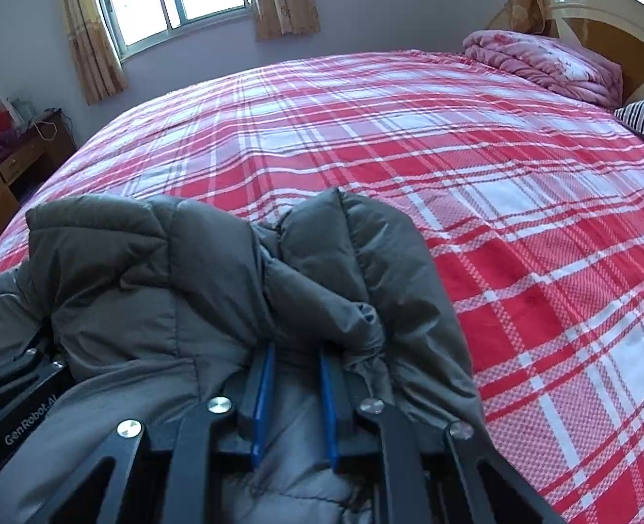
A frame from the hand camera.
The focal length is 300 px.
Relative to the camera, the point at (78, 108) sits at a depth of 139.7 cm.
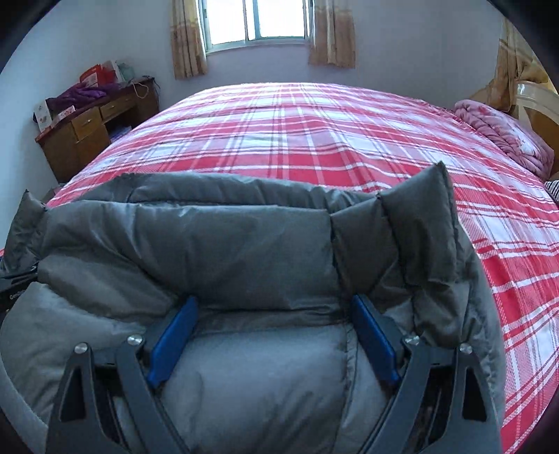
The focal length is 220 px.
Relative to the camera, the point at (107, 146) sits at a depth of 118.5 cm.
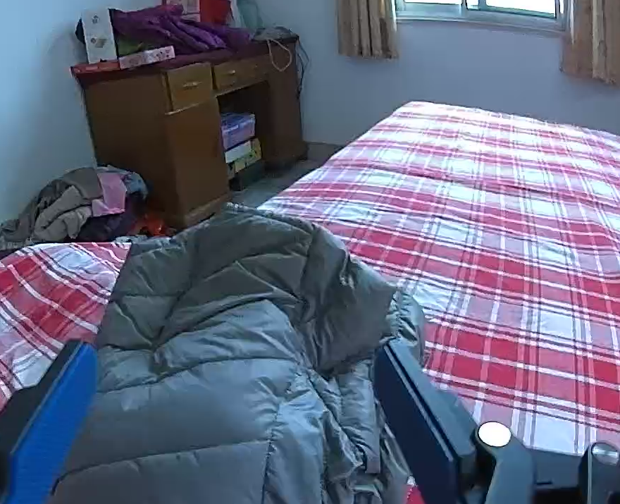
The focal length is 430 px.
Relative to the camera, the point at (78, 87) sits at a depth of 175.1 cm.
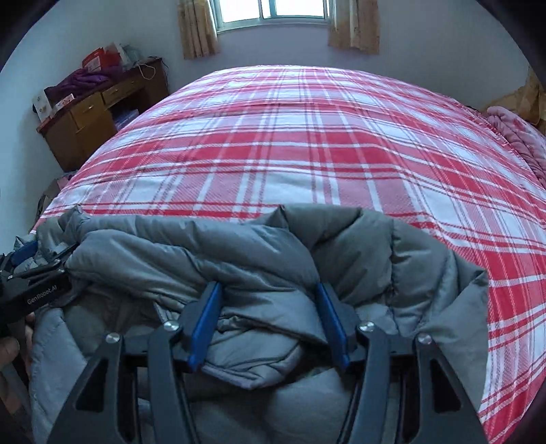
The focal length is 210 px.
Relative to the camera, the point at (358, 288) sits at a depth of 11.6 cm.
